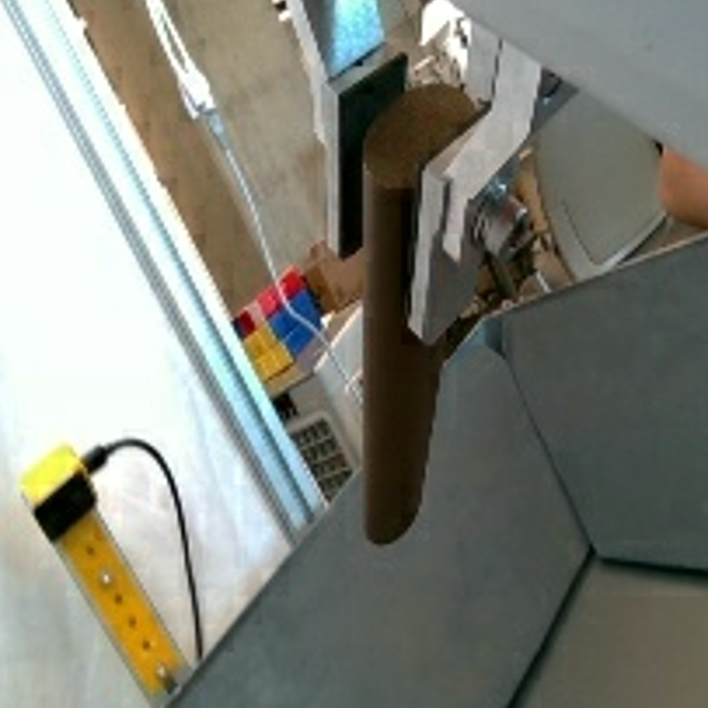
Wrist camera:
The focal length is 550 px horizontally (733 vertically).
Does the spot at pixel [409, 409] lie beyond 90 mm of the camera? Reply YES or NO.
YES

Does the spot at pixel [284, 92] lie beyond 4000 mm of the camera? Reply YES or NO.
NO

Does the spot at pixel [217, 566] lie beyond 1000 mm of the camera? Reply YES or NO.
NO

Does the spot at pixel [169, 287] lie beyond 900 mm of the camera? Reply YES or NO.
NO

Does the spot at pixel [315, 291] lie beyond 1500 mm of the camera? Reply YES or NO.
YES

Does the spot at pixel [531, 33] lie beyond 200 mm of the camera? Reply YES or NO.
NO

